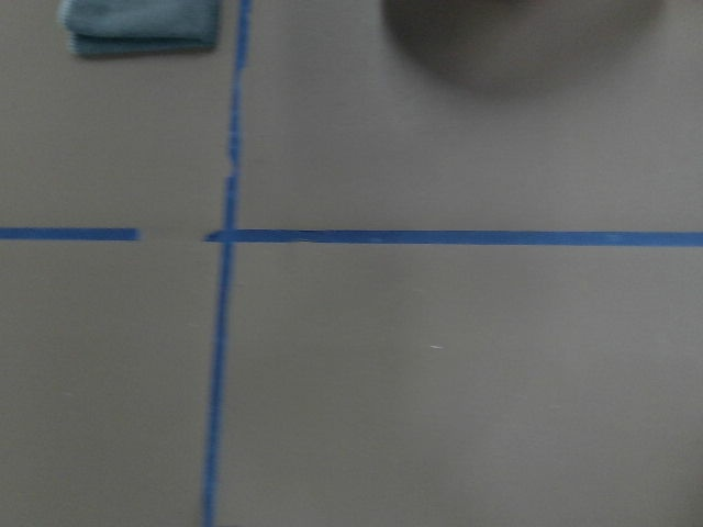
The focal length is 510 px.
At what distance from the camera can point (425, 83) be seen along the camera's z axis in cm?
36.9

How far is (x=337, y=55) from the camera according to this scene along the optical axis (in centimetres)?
38.0

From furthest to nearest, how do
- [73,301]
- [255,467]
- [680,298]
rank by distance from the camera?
[73,301], [255,467], [680,298]

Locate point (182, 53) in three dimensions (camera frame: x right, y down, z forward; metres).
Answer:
(-0.133, -0.164, 0.398)

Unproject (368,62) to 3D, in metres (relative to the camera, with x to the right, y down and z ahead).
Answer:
(0.012, -0.148, 0.376)

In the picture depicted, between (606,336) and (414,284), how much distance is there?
13.3cm

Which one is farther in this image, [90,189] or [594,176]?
[90,189]

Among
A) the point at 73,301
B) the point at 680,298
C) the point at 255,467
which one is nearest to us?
the point at 680,298

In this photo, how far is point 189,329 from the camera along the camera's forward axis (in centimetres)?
38.5

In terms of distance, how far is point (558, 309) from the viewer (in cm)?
34.7

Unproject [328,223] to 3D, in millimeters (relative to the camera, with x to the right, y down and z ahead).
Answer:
(-17, -28, 374)

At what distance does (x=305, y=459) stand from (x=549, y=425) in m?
0.17

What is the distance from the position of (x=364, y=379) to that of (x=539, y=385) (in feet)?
0.40

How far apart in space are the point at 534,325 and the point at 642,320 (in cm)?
7.0

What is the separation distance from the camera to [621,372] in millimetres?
338

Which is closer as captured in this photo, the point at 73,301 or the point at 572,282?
the point at 572,282

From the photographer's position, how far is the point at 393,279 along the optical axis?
364 mm

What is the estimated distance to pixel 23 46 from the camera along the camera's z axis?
16.46 inches

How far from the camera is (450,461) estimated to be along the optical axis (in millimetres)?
351

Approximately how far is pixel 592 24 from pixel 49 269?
449 millimetres

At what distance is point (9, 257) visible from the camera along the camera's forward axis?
411mm

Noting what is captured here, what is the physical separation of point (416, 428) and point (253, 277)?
16.1 centimetres

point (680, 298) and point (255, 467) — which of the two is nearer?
point (680, 298)
